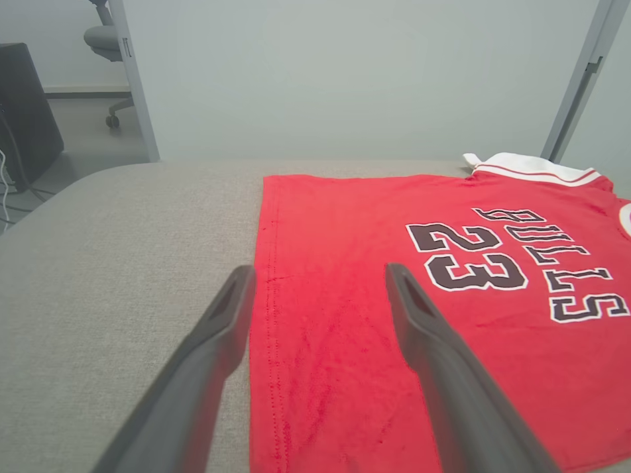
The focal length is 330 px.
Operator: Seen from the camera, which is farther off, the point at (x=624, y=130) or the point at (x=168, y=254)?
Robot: the point at (x=624, y=130)
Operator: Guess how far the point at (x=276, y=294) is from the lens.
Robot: 9.8 inches
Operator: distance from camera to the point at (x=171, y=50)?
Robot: 25.7 inches
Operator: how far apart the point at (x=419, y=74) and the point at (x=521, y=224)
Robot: 18.9 inches
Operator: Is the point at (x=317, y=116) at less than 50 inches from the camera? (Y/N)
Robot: Y
